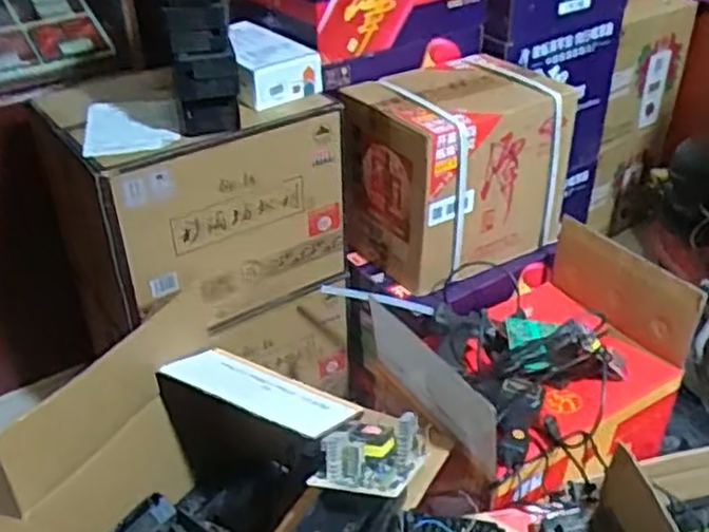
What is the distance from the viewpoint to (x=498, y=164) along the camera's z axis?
114.7 centimetres

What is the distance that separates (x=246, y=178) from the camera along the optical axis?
3.455 ft

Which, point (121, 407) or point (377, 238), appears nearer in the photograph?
point (121, 407)

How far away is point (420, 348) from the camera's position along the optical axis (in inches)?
41.40

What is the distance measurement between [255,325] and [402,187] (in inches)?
12.57

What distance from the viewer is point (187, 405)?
104.5cm

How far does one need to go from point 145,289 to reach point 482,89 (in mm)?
602

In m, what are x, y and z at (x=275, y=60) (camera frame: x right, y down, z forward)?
(-0.114, -0.298, 1.080)

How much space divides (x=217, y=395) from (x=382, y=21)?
609 mm

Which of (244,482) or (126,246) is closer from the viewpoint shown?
(126,246)

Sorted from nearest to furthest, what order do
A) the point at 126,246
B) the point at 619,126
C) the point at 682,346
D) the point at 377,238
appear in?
the point at 126,246, the point at 682,346, the point at 377,238, the point at 619,126

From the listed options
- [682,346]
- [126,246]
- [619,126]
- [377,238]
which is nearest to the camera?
[126,246]

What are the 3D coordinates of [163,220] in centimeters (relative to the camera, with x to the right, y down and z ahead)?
(-25.9, -6.2, 100.9)

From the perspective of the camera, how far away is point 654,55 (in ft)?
5.357

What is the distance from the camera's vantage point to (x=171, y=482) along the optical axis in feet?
3.762

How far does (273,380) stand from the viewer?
3.603 ft

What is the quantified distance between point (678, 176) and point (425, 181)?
0.874 m

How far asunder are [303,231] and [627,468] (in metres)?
0.569

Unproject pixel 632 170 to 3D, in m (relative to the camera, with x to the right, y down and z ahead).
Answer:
(0.697, -0.239, 1.868)

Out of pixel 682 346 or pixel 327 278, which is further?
pixel 327 278

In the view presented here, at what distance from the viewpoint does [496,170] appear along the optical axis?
1.151 meters

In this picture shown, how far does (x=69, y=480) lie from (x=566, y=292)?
31.74 inches

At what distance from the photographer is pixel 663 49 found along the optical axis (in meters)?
1.637
